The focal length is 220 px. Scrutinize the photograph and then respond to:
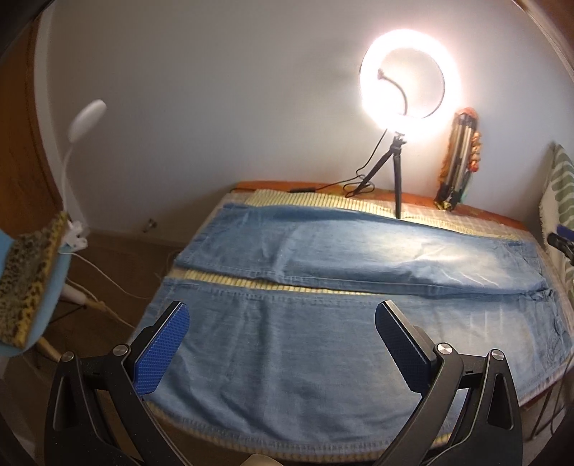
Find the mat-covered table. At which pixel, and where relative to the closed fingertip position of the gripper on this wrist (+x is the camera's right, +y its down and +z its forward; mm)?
(323, 206), offset (100, -113, 418)

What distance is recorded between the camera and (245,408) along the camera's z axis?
204 mm

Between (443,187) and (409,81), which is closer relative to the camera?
(409,81)

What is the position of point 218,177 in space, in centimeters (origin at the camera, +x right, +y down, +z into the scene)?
(-22.4, -20.8, 72.4)

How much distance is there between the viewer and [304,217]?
1.648ft

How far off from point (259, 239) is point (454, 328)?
40.5 cm

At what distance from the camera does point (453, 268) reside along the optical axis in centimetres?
35.6

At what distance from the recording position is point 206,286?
359 mm

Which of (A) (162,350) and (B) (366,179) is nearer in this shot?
(A) (162,350)

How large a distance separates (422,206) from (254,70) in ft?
2.033

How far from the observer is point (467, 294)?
0.300 meters

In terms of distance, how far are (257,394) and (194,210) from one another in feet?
2.501

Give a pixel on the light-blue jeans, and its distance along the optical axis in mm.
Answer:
[323,334], 283 mm

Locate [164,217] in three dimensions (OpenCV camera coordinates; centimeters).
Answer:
(-53.9, -9.1, 89.7)

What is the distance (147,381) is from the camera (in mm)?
61

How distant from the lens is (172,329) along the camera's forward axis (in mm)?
89

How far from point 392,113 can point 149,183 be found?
2.956ft

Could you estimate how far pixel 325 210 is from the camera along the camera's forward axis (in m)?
0.506

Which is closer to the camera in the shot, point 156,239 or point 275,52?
point 275,52
